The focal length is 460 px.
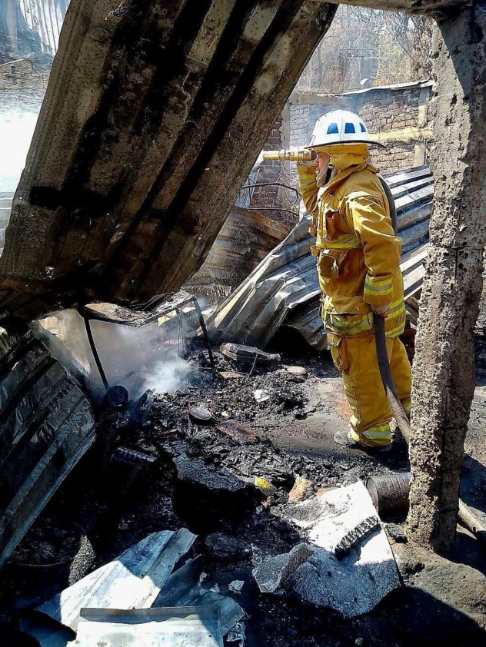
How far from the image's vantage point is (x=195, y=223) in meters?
2.71

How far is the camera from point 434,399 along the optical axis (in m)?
2.40

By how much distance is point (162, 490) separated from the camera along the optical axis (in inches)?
130

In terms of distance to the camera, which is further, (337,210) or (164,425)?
(164,425)

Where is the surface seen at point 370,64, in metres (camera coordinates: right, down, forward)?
(8.24, -16.81, 28.67)

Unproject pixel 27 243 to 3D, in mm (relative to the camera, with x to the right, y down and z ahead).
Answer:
(-1166, -437, 2487)

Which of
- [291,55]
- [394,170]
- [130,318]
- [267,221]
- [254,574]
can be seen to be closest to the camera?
[291,55]

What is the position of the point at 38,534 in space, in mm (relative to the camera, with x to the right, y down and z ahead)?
(-1263, 1299, 2896)

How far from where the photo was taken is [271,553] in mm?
2784

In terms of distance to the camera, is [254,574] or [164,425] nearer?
[254,574]

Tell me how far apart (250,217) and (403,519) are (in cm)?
656

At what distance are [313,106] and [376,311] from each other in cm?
1357

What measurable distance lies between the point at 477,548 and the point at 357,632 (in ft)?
3.15

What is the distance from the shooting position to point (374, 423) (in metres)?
3.87

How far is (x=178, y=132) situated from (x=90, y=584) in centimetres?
229

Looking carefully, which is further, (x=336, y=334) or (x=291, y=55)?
(x=336, y=334)

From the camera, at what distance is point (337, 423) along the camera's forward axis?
4530 mm

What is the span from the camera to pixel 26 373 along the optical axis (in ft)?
9.22

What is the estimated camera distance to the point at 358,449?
4012 mm

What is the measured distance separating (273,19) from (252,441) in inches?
125

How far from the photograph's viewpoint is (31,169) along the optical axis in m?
2.26

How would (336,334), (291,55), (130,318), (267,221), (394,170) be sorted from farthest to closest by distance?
(394,170) → (267,221) → (130,318) → (336,334) → (291,55)

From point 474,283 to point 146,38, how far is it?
188 cm
